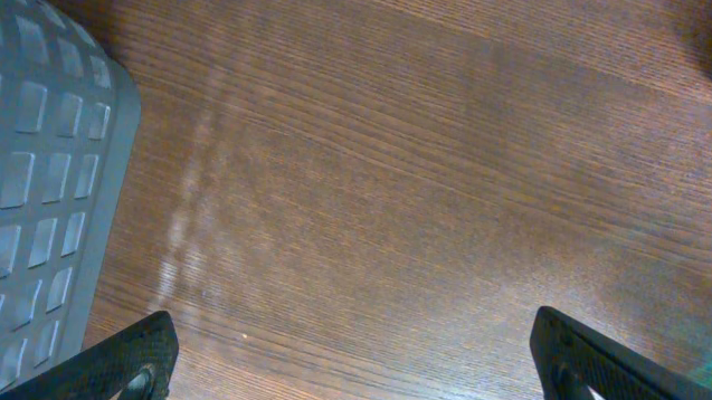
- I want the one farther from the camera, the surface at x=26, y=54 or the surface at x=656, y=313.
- The surface at x=656, y=313.
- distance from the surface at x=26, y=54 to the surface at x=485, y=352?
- About 0.310 m.
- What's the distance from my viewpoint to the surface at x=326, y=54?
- About 0.251 m.
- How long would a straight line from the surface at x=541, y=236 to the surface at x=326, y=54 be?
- About 0.194 m.
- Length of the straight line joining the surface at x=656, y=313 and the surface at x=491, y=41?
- About 0.217 m.
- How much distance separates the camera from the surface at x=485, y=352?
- About 0.257 m.
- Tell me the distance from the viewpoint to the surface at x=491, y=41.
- About 0.242 m.
